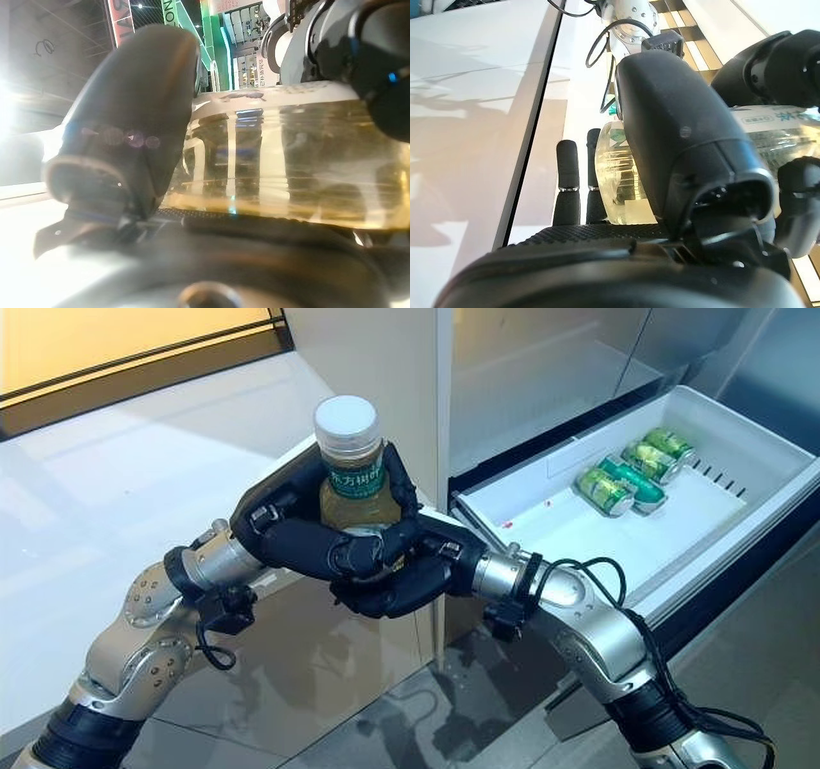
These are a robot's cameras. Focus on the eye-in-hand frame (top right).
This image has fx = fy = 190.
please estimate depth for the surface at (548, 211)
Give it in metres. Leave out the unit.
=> 0.213
